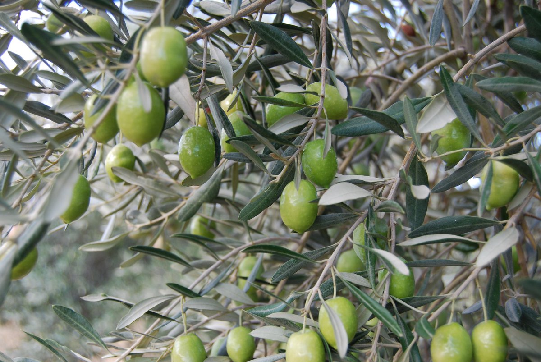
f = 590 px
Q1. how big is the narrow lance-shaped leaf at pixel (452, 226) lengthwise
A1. About 1.8 in.

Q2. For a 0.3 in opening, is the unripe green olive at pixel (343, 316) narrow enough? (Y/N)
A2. N.

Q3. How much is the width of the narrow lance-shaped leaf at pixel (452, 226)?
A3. About 0.3 in.

